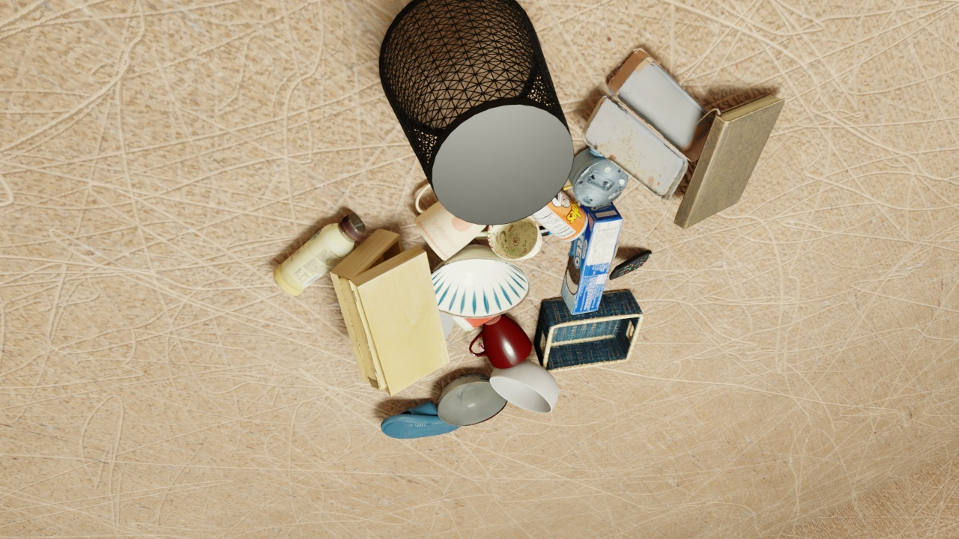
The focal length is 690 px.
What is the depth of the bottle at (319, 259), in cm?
106.6
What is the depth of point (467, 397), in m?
1.39
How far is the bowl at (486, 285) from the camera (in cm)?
115.2
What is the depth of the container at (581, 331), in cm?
134.0
